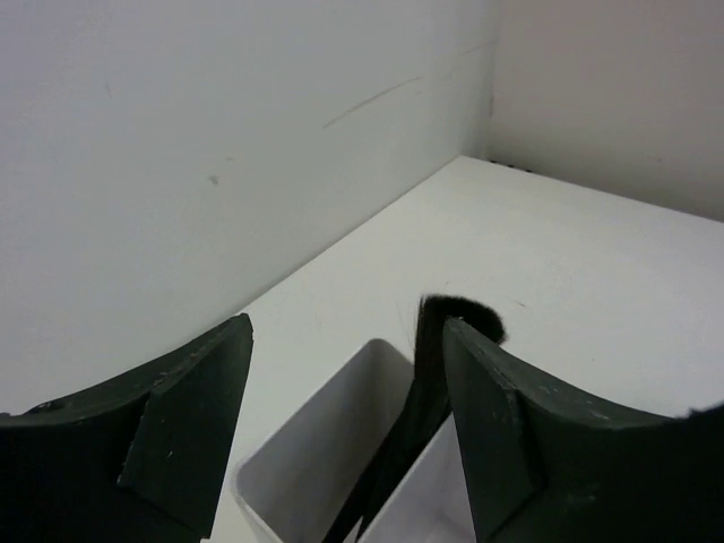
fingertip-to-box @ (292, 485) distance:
10 centimetres
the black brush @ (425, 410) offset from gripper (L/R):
Right: 3 centimetres
